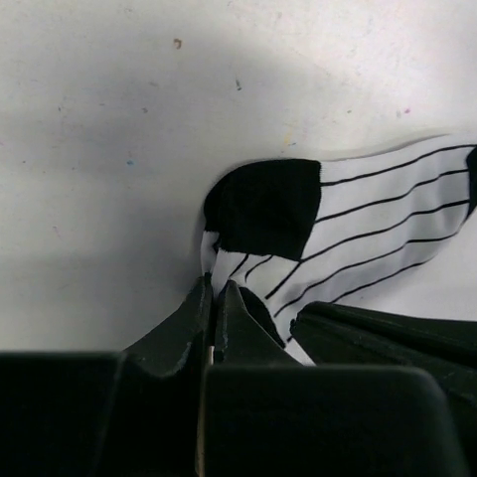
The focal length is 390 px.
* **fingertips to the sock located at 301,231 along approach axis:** 3.5 centimetres
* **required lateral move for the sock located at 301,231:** right
